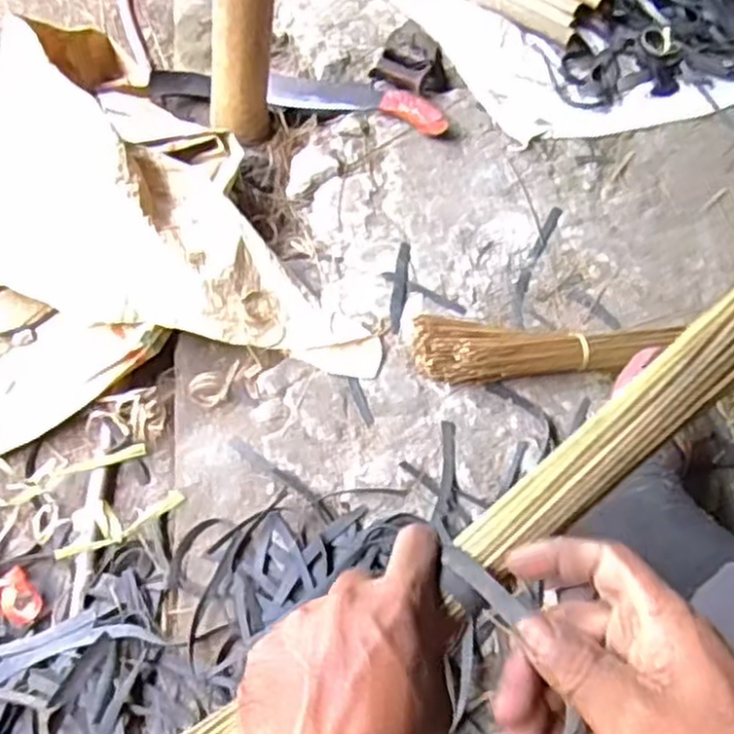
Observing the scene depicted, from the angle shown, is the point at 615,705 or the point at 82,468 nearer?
the point at 615,705

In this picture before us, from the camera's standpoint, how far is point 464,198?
1.07 metres

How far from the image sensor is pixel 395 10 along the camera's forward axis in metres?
1.26

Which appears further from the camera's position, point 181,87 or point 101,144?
point 181,87

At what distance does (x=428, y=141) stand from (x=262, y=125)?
0.24 metres

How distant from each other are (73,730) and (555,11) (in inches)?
47.57

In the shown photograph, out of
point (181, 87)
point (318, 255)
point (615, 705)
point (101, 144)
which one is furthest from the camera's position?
point (181, 87)

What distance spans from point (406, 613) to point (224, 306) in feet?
2.01

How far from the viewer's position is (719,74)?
4.177 feet

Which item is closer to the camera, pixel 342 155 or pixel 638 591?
pixel 638 591

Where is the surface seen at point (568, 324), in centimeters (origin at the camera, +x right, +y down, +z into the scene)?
(25.6, -5.4, 98.3)

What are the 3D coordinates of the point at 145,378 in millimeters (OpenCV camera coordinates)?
(-278, 14, 971)

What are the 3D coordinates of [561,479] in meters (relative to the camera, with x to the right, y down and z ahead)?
(0.099, 0.057, 0.395)

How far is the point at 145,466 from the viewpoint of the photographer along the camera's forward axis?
91.9cm

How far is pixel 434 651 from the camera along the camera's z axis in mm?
360

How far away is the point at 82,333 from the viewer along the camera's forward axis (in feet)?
3.29

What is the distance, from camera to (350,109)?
1151 millimetres

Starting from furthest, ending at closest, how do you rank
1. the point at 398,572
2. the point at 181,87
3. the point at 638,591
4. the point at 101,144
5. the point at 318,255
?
the point at 181,87 > the point at 318,255 > the point at 101,144 > the point at 398,572 > the point at 638,591

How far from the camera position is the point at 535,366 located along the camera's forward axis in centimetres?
91.3

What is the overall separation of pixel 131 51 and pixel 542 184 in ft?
2.35

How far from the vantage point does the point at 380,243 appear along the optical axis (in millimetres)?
1007

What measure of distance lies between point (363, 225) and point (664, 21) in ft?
2.24

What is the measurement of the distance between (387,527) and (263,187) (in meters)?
0.54
